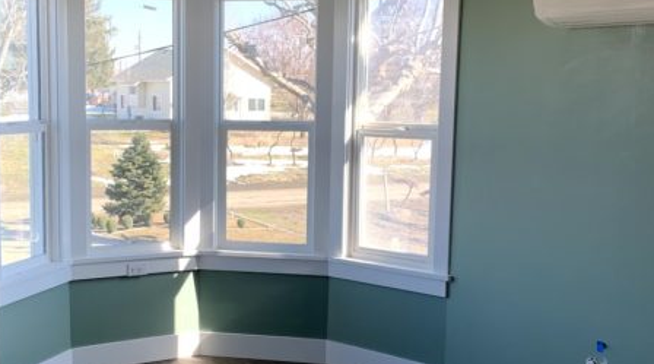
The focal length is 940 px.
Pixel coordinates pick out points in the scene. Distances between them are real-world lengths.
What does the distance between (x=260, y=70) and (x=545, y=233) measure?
189 cm

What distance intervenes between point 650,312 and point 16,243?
293 cm

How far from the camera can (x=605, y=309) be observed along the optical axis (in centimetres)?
406

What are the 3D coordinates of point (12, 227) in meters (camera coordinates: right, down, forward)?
(-1.54, 0.22, 4.53)

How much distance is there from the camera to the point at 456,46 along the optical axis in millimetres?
4685

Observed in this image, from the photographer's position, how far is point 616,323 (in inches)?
158

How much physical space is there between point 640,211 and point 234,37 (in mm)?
2447

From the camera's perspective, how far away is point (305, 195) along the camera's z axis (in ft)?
17.6

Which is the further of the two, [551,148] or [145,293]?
[145,293]

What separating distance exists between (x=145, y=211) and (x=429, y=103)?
5.56ft

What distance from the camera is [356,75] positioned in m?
5.12

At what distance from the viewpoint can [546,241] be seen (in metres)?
4.31

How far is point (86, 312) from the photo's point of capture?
5.05 meters

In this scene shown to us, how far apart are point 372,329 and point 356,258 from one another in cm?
41

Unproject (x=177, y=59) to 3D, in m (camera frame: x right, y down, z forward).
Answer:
(-0.84, -0.68, 5.26)

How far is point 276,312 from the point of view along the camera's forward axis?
5.41 meters

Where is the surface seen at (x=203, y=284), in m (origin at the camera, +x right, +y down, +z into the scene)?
(-0.72, 0.59, 5.43)

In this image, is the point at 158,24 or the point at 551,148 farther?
the point at 158,24

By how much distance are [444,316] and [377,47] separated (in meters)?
1.46

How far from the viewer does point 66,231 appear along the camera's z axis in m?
4.89

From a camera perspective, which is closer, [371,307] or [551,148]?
[551,148]
